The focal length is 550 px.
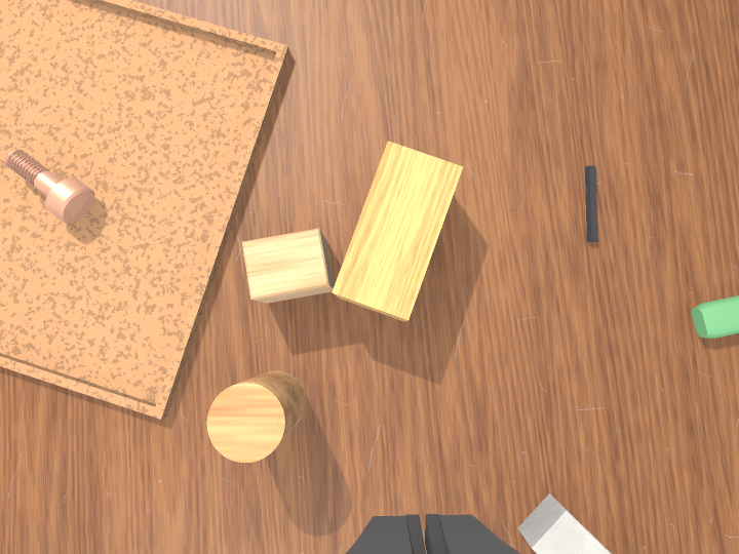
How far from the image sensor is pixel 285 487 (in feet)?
1.284

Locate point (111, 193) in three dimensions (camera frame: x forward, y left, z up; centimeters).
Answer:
(41.1, 19.3, 6.2)

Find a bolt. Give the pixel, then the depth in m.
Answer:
[60, 193], 0.381 m

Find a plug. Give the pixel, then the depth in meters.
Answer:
(716, 318), 0.381 meters

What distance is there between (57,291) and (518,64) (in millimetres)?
384

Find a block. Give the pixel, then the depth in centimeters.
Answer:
[397, 231], 34.5 centimeters

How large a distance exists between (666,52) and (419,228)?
24.9 cm

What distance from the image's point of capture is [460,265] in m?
0.404

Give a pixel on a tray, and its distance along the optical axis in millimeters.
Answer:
(149,174), 412 millimeters

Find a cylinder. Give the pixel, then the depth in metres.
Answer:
[256, 416], 0.310 metres

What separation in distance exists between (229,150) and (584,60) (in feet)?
0.908

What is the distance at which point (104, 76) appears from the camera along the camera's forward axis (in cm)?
42.0

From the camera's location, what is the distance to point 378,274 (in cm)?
34.2

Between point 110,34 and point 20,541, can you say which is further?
point 110,34

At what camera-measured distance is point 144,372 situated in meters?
0.398

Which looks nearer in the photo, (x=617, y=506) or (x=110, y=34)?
(x=617, y=506)

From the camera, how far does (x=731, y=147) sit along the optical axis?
1.339 feet

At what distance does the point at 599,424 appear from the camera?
0.391 m

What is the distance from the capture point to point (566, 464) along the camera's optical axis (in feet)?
1.277

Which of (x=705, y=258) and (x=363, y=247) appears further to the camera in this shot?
(x=705, y=258)

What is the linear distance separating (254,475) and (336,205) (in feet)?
0.669

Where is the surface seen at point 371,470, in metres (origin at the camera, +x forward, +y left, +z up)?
(0.391, -0.001, -0.138)
